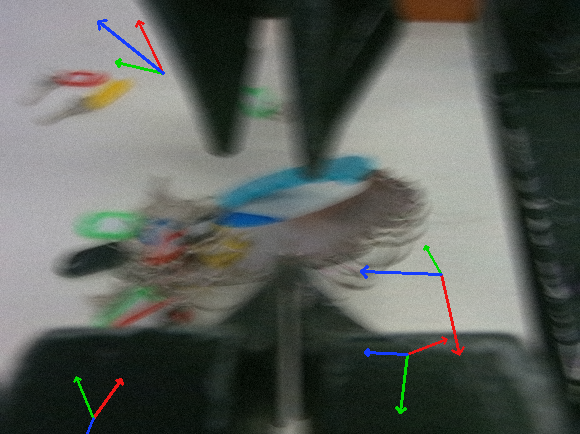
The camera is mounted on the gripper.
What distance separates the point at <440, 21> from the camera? approx. 0.391 metres
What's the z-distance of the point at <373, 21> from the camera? approx. 0.150 metres
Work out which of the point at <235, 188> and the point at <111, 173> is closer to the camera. the point at <235, 188>
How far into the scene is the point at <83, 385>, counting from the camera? approx. 0.030 metres
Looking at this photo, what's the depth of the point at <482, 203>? approx. 0.250 metres
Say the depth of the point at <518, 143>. approx. 0.277 metres
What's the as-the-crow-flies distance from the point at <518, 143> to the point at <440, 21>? approx. 0.196 metres
